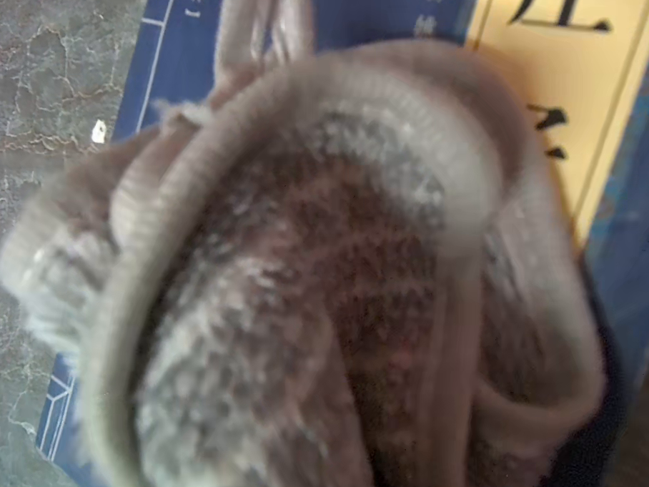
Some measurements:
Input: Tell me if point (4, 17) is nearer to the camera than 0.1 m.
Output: no
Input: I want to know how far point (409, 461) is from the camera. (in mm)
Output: 69 mm
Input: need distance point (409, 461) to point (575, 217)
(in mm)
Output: 46 mm
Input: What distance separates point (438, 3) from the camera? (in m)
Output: 0.096 m
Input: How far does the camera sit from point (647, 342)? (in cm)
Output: 7.8 cm
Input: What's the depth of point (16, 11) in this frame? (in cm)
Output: 17.6 cm
